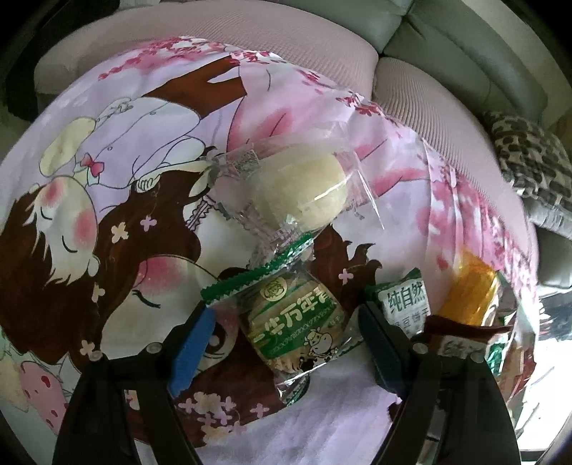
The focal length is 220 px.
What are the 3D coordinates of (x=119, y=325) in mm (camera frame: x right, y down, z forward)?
(-95, 45, 93)

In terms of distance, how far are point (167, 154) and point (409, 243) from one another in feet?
0.637

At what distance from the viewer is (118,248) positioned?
10.4 cm

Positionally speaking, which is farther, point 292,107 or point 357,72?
point 357,72

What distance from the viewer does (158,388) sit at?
49 mm

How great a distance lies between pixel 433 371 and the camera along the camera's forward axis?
0.054 meters

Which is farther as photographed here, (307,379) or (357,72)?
(357,72)

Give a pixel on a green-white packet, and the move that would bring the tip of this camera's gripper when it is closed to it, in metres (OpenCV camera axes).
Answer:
(404, 300), offset (0.074, -0.001, -0.012)

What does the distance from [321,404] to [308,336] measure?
0.188 feet

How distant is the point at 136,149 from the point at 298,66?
21.6 cm

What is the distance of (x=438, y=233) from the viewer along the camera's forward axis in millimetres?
175

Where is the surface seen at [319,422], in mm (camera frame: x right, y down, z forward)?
(22, 111, 104)

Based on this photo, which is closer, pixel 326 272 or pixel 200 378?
pixel 200 378

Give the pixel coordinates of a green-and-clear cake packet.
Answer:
(296, 332)

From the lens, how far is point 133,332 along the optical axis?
95mm

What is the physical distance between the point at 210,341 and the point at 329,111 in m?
0.214

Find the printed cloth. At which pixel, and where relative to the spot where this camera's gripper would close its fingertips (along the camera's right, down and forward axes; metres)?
(107, 200), offset (-0.115, -0.064, -0.025)

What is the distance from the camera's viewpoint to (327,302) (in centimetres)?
10.4

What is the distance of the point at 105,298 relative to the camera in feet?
0.310

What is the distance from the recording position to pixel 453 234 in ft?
0.600
